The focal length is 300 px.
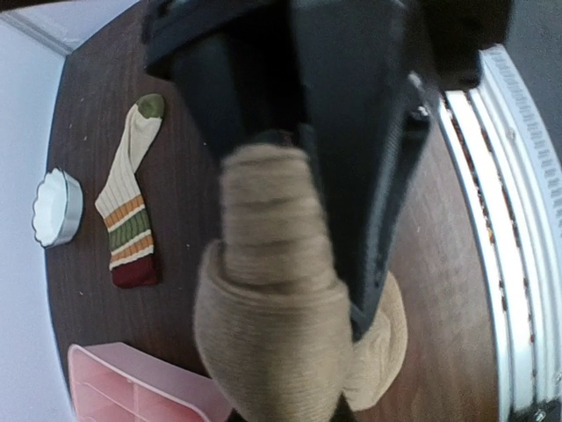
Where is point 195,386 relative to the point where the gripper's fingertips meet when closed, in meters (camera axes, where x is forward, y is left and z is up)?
(0.187, 0.104, -0.130)

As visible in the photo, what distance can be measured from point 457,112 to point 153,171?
393 millimetres

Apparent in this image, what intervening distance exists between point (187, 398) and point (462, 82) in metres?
0.315

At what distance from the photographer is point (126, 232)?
0.377 meters

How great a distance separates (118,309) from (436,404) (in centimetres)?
43.3

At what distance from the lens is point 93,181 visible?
1.395 feet

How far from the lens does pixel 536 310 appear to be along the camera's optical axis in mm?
223

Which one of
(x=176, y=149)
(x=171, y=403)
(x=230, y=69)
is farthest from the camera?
(x=176, y=149)

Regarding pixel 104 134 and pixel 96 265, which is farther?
pixel 104 134

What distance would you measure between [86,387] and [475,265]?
1.666ft

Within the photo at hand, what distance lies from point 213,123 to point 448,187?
0.276 metres

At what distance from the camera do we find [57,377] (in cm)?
41.6

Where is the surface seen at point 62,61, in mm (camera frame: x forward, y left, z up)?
(571, 623, 435)

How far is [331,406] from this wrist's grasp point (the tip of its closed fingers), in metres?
0.039

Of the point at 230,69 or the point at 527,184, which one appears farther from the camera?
the point at 527,184

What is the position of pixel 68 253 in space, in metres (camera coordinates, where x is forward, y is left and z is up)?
(0.429, 0.394, -0.060)

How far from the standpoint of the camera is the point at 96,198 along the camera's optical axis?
0.417 metres

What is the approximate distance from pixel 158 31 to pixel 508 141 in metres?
0.333

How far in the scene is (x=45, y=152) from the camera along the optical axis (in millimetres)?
515

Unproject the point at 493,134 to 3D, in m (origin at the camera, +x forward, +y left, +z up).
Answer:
(0.259, -0.221, 0.092)

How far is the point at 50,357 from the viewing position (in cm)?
41.9

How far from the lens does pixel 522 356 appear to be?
0.724 ft

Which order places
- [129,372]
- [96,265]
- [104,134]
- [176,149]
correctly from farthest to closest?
[104,134], [96,265], [176,149], [129,372]

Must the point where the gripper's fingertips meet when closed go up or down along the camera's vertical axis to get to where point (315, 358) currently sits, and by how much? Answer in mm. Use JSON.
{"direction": "up", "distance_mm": 27}

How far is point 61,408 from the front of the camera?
39.4 centimetres

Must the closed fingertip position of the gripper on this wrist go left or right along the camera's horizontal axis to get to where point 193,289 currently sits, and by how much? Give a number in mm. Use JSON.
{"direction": "left", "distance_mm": 116}

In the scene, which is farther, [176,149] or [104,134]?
[104,134]
